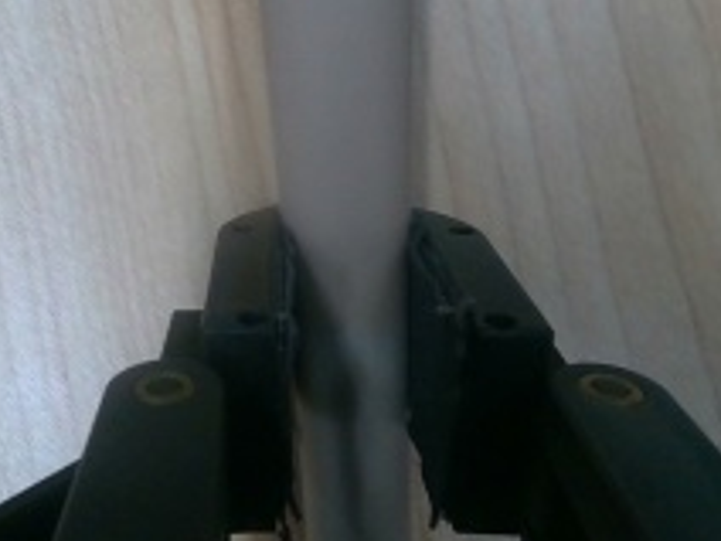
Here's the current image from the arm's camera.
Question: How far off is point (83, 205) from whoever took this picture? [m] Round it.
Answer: The depth is 0.11 metres.

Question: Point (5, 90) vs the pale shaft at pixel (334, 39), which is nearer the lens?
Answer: The pale shaft at pixel (334, 39) is in front.

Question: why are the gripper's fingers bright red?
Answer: they're not red, they're black

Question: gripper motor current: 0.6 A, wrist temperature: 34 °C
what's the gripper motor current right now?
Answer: the gripper motor current is 0.6 A.

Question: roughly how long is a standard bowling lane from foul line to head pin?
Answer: it's about 18.3 metres, or 60 feet.

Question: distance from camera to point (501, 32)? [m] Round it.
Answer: About 0.11 metres from the camera.

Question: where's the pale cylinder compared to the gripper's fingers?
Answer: it's in between the two gripper fingers.

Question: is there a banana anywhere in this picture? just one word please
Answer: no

